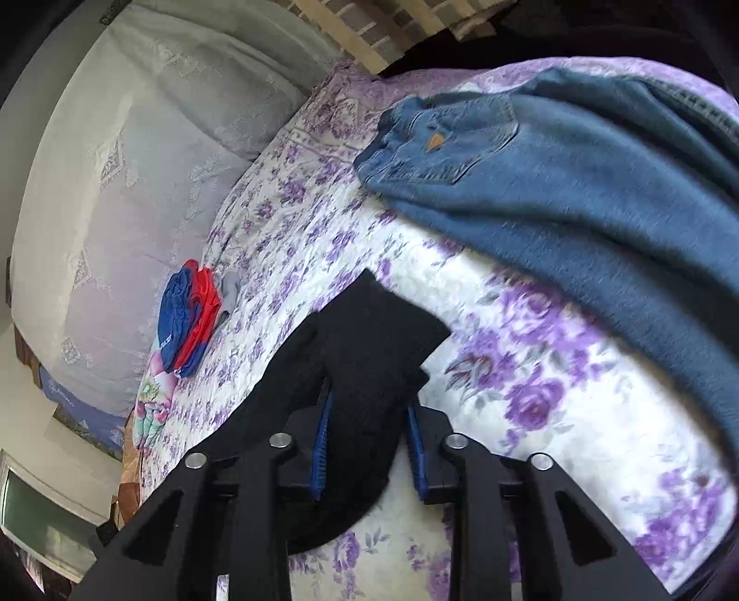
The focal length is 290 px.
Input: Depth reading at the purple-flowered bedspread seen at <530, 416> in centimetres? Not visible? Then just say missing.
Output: 7.7 cm
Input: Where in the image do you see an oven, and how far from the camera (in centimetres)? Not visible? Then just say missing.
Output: missing
